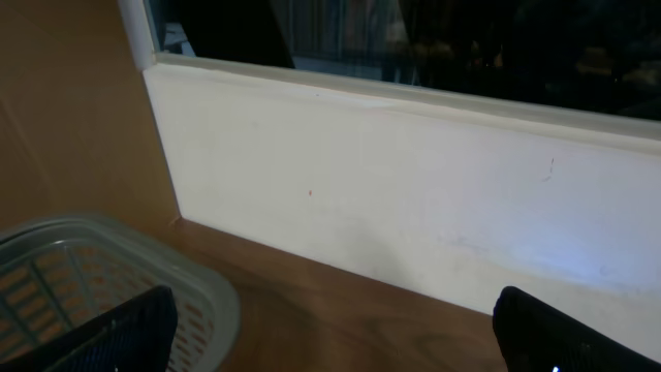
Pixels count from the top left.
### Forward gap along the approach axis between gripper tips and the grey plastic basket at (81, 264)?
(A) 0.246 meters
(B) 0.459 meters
(A) 0.246 meters

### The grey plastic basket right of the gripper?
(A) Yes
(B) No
(B) No

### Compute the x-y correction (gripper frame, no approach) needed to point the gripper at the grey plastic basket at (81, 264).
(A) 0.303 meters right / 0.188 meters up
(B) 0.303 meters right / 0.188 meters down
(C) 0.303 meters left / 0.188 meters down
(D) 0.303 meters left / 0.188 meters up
(C) 0.303 meters left / 0.188 meters down

